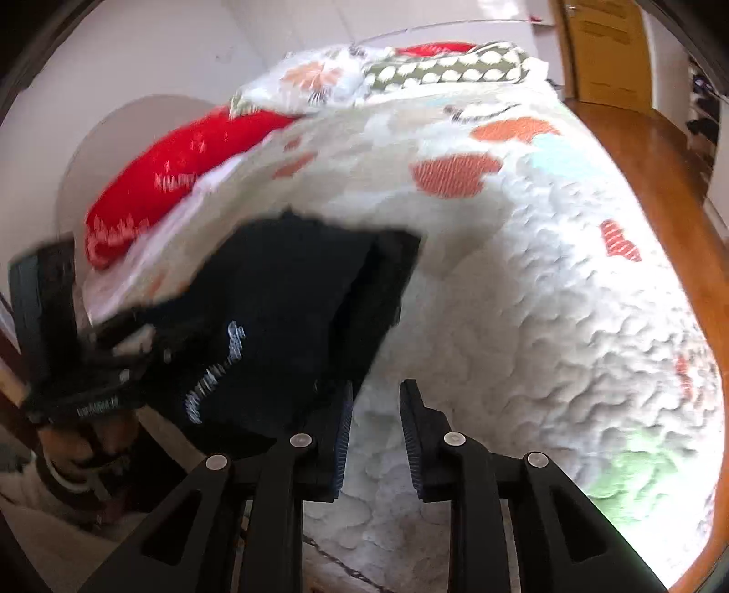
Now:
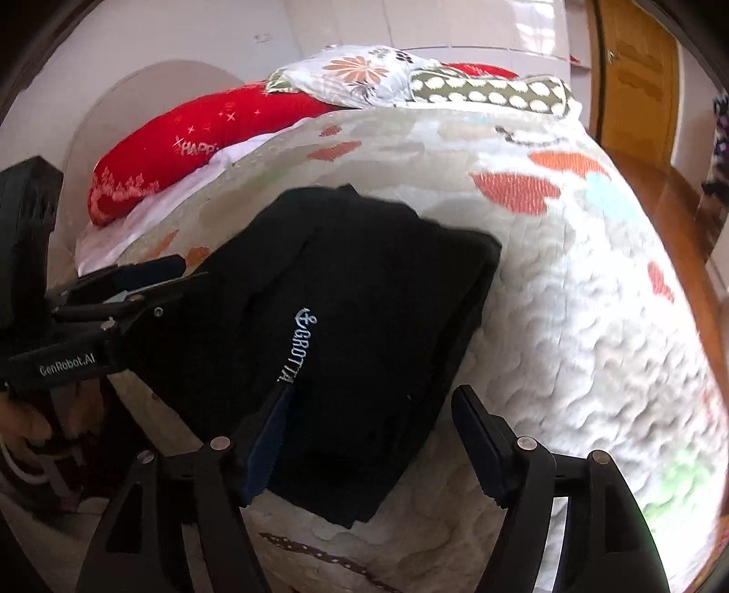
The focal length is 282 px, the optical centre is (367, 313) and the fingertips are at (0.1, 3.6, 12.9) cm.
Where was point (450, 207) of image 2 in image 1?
[386, 206]
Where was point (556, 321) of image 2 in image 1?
[479, 304]
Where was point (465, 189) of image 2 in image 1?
[403, 184]
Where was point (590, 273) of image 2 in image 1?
[525, 246]
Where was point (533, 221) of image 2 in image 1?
[466, 203]
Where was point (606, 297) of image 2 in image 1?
[542, 269]
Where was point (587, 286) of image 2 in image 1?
[520, 261]
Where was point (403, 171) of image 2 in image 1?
[349, 176]
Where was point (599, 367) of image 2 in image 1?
[525, 349]
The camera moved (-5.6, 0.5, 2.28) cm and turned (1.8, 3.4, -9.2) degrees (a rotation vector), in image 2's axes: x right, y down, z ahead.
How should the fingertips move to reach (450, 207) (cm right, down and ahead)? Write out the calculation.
Match in image 1: (386, 206)
Lens distortion: too large to triangulate
Estimated depth: about 23.0 cm
Right of the camera: about 7.4 cm
Down from the camera: about -9.4 cm
Offset = (right, down, depth) - fingertips = (7.4, -9.4, 23.0) - (0.1, 3.6, 12.9) = (7.3, -13.0, 10.1) cm
If I closed now, would that point be between the fingertips? no
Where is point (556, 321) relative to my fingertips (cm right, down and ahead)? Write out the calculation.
Match in image 1: (479, 304)
Lens distortion: too large to triangulate
Estimated depth: about 14.0 cm
Right of the camera: about 11.2 cm
Down from the camera: about 0.5 cm
Offset = (right, down, depth) - fingertips = (11.2, 0.5, 14.0) - (0.1, 3.6, 12.9) = (11.1, -3.1, 1.1) cm
If I closed now, would that point be between the fingertips? no
